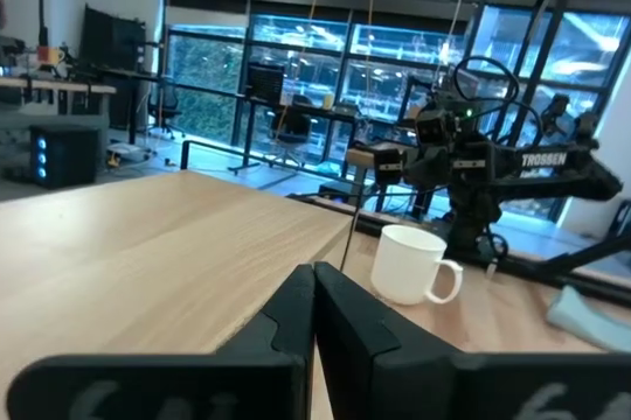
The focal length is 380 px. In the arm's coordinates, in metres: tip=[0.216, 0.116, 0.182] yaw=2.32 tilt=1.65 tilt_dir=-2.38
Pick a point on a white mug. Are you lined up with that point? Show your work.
White mug: at (410, 250)
Where the gripper would land if lowered straight down: below the picture
Offset right in the picture ~ 0.182 m
Offset up in the picture ~ 0.358 m
Picture right, in the arm's axes = (cos(yaw), sin(yaw)) = (cos(2.32), sin(2.32)) = (-0.681, 0.732)
Picture up, in the arm's axes = (-sin(yaw), cos(yaw)) = (-0.732, -0.681)
Move = offset right * picture right + offset up * picture up = 0.182 * (-0.681, 0.732) + 0.358 * (-0.732, -0.681) = (-0.386, -0.111) m
Goal = tip + move = (0.216, 0.116) + (-0.386, -0.111) = (-0.170, 0.005) m
Length of the move = sqrt((-0.386)**2 + (-0.111)**2) = 0.402 m
Lined up (within 0.02 m)? 0.402 >= 0.02, so no
